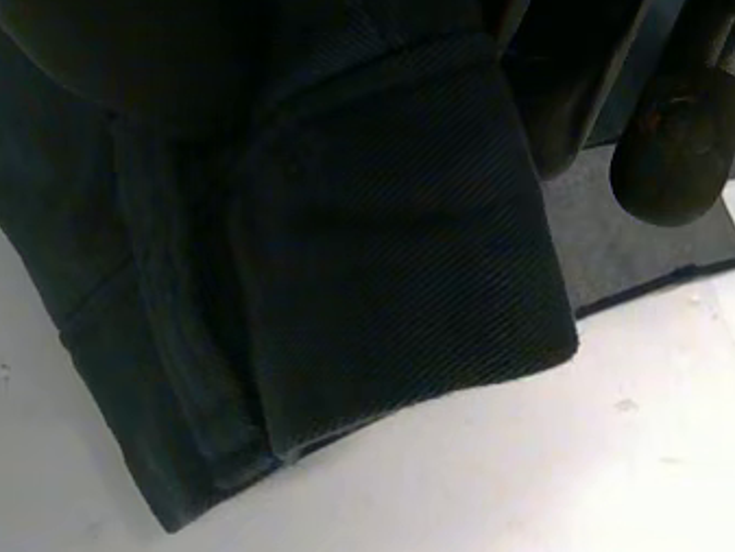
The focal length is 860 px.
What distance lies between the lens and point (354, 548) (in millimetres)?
176

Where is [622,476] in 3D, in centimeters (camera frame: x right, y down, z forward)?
(6.3, 4.9, 21.4)

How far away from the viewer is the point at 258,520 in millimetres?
168

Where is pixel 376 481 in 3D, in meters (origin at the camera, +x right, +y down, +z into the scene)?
(0.002, 0.042, 0.182)

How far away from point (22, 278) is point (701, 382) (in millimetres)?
175

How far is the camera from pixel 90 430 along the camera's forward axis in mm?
155

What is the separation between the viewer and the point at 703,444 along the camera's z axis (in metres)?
0.230

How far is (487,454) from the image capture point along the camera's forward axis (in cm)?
19.7

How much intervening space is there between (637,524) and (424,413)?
0.065 m

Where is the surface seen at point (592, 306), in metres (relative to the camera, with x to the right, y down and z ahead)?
(0.058, 0.008, 0.219)

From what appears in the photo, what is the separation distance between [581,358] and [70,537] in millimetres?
125

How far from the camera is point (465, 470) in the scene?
193 millimetres

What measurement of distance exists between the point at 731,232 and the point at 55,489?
191mm

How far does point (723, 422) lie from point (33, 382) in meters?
0.177

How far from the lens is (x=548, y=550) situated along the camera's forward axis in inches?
7.80

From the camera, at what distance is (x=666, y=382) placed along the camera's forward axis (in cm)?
22.9

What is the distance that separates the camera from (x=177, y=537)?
0.159m

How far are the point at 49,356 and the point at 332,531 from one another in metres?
0.064
